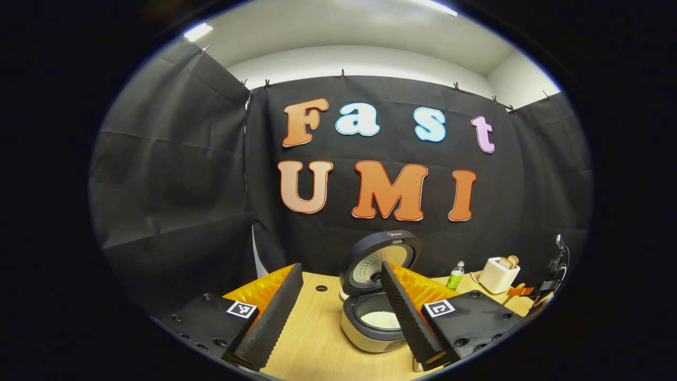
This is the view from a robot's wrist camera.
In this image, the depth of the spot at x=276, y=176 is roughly one hundred one centimetres.
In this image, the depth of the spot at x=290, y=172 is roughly ninety-five centimetres.
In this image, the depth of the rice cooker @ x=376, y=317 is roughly forty-one centimetres.
